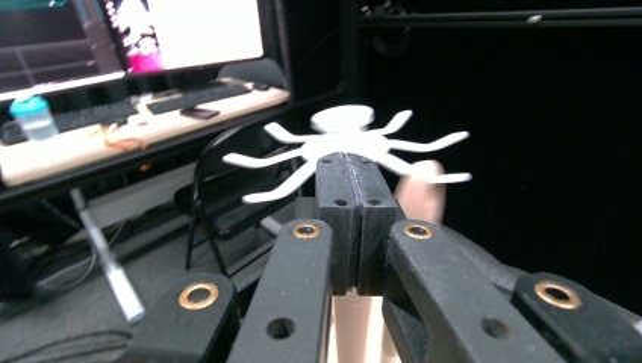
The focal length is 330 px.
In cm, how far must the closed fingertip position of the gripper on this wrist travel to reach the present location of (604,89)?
113.9

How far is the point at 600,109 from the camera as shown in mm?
930

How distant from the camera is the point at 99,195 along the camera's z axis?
1506 mm

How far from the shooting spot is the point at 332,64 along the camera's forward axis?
1.437m

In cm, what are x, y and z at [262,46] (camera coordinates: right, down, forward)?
(-30.1, -70.5, 170.0)

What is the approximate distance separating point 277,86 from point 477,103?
88.8 centimetres

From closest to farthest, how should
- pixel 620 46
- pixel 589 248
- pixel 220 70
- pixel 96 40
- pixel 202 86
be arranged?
pixel 620 46, pixel 589 248, pixel 96 40, pixel 202 86, pixel 220 70

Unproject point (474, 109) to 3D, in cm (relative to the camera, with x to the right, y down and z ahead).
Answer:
(56.0, -26.3, 119.2)

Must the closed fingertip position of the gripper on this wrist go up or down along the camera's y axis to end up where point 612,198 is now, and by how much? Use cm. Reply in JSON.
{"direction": "down", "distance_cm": 5.1}

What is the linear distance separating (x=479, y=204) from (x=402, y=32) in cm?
76.4

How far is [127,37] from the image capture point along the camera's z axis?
1.324 meters

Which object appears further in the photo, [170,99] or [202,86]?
[202,86]

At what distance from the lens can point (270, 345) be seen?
4.8 cm

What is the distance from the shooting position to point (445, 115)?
129.2cm

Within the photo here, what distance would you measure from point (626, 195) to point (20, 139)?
196.0 cm

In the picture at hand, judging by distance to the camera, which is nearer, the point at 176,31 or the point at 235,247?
the point at 176,31

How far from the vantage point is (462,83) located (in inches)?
46.53

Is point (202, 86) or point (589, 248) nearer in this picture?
point (589, 248)

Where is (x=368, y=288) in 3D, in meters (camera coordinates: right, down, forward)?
(0.013, 0.030, 0.092)

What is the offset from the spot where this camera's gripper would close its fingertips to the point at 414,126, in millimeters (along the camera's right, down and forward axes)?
(394, -243, 1310)

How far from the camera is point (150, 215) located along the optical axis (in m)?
2.019

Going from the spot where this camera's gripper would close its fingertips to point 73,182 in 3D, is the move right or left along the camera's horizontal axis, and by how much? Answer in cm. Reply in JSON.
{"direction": "left", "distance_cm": 65.9}

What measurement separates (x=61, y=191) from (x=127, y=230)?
46.31 inches

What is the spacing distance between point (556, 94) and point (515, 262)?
721 mm

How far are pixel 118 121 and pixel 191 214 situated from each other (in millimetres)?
442

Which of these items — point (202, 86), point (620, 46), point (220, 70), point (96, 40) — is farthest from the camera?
point (220, 70)

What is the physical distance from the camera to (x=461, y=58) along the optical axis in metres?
1.140
